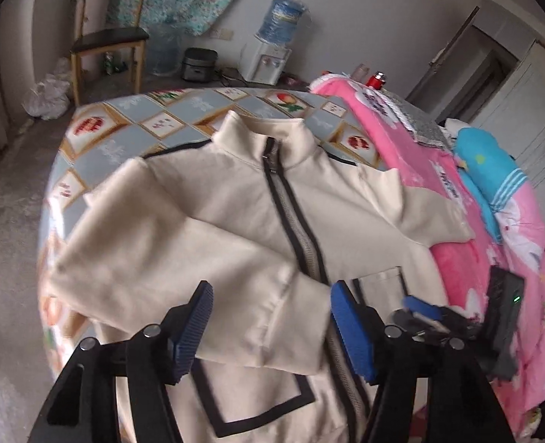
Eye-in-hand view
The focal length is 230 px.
Q1. Please report the distance between the lens and the patterned cloth at 125,132. Reply in plain English.
A1. 0.310 m from the camera.

Q2. Is pixel 411,321 nearer than 0.34 m to the camera or not? Reply YES or NO.
A2. YES

Q3. With pixel 118,291 as zero, what's the depth of pixel 225,256? Reply in plain English.
A3. That's about 0.067 m.

Q4. depth of pixel 280,356
Reply in plain English.
A4. 0.215 m from the camera.

Q5. Estimate the distance from the camera to pixel 259,379. Reply in plain English.
A5. Close to 0.198 m.

